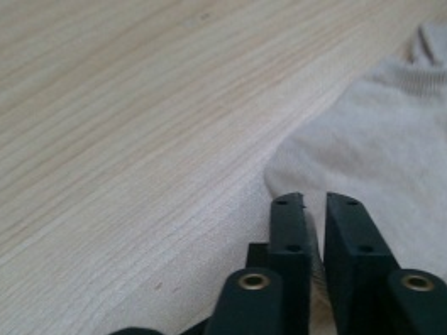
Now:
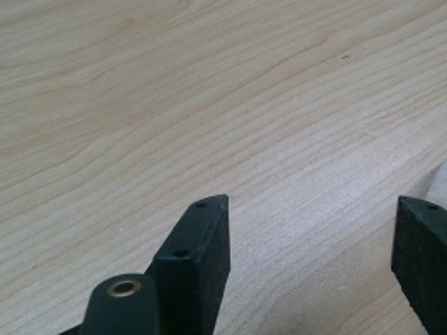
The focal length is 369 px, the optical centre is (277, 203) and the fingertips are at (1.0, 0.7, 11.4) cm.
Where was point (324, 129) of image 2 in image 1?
[175, 105]
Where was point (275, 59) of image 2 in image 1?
[125, 25]
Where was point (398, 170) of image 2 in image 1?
[254, 145]
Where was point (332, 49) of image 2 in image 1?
[191, 8]
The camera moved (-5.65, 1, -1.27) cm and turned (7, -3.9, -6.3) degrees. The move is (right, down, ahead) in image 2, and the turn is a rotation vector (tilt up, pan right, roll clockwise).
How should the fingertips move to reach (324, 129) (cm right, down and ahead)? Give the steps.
Match in image 1: (175, 105)
Lens distortion: small
With the camera's turn undone = (175, 105) rotated by (-7, 3.9, 6.3) degrees = (212, 144)
Shift in x = 212 − 324 = -112 px
Pixels from centre = 212 − 277 = -65 px
Depth = (focal length × move right − pixels from centre × move ahead) / shift = (369 × (-5.65) − (-65) × (-1.27)) / (-112) = (-2084.85 − 82.55) / (-112) = -2167.4 / (-112) = 19.4 cm
Right of the camera = (x − centre x) × depth / focal length = (324 − 277) × 19.4 / 369 = 2.5 cm
Down from the camera = (y − centre y) × depth / focal length = (129 − 203) × 19.4 / 369 = -3.9 cm
Offset = (right, down, depth) − fingertips = (2.5, -3.9, 19.4) − (1.0, 0.7, 11.4) = (1.5, -4.6, 8.0) cm
Would the fingertips close on that exact spot? no
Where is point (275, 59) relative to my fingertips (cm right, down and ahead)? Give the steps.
Match in image 1: (125, 25)
Lens distortion: small
With the camera's turn undone = (125, 25) rotated by (-7, 3.9, 6.3) degrees = (177, 68)
Shift in x = 177 − 275 = -98 px
Pixels from centre = 177 − 277 = -100 px
Depth = (focal length × move right − pixels from centre × move ahead) / shift = (369 × (-5.65) − (-100) × (-1.27)) / (-98) = (-2084.85 − 127) / (-98) = -2211.85 / (-98) = 22.6 cm
Right of the camera = (x − centre x) × depth / focal length = (275 − 277) × 22.6 / 369 = -0.1 cm
Down from the camera = (y − centre y) × depth / focal length = (59 − 203) × 22.6 / 369 = -8.8 cm
Offset = (right, down, depth) − fingertips = (-0.1, -8.8, 22.6) − (1.0, 0.7, 11.4) = (-1.1, -9.5, 11.2) cm
Would the fingertips close on that exact spot? no
